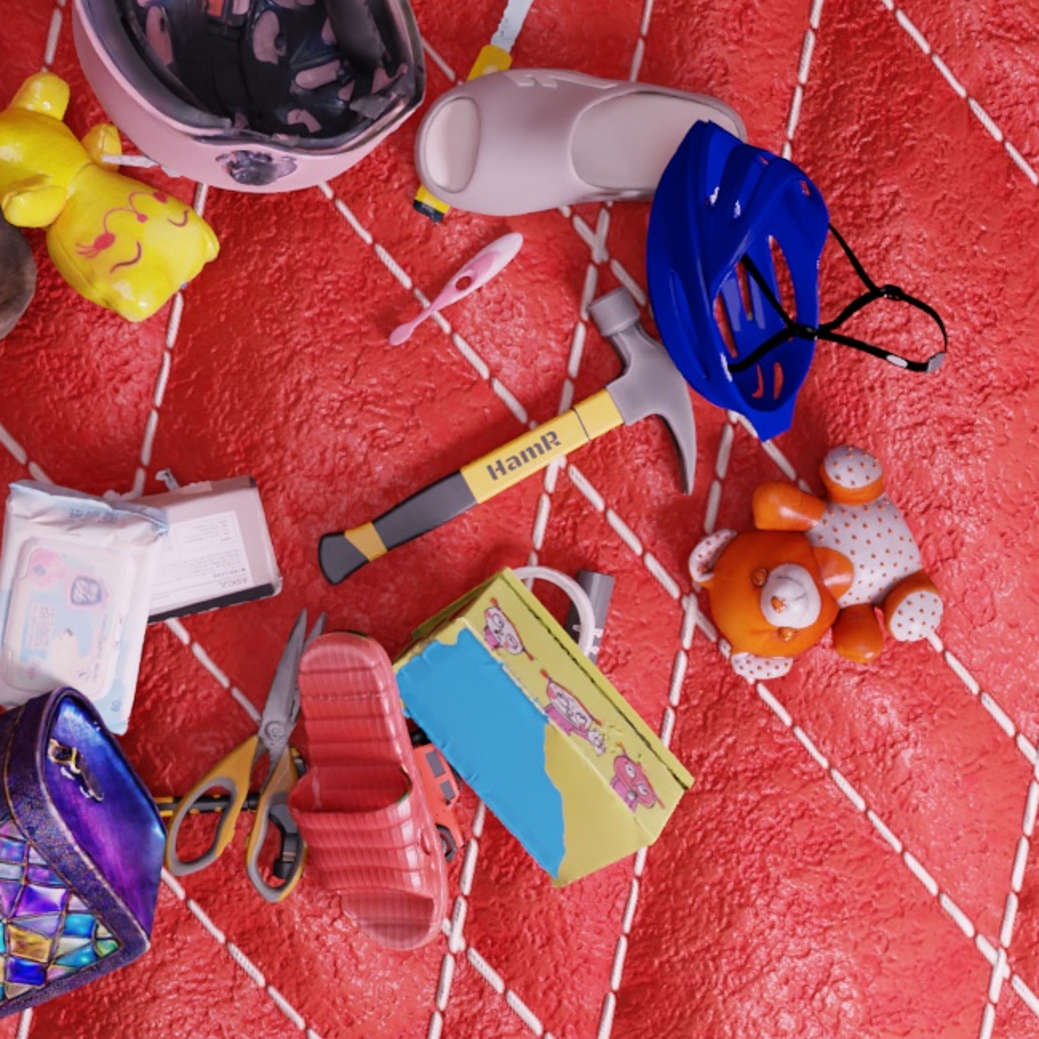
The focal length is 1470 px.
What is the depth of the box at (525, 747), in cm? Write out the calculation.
Edge pixels: (436, 613), (640, 850)
Physical size parallel to the image plane: about 23.5 cm
Size in the image = sqrt((640 - 436)^2 + (850 - 613)^2) = 313 px
Depth = focal length * physical size / size in the image = 1470 * 23.5 / 313 = 110.4 cm
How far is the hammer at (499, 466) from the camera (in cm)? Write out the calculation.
Edge pixels: (318, 545), (697, 445)
Physical size parallel to the image plane: about 30.7 cm
Size in the image = sqrt((697 - 318)^2 + (545 - 445)^2) = 392 px
Depth = focal length * physical size / size in the image = 1470 * 30.7 / 392 = 115.1 cm
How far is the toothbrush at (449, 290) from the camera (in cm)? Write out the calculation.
Edge pixels: (390, 344), (522, 235)
Physical size parallel to the image plane: about 13.4 cm
Size in the image = sqrt((522 - 390)^2 + (344 - 235)^2) = 171 px
Depth = focal length * physical size / size in the image = 1470 * 13.4 / 171 = 115.2 cm
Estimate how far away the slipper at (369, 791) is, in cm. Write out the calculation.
Edge pixels: (324, 633), (411, 949)
Physical size parallel to the image plane: about 24.2 cm
Size in the image = sqrt((411 - 324)^2 + (949 - 633)^2) = 328 px
Depth = focal length * physical size / size in the image = 1470 * 24.2 / 328 = 108.5 cm
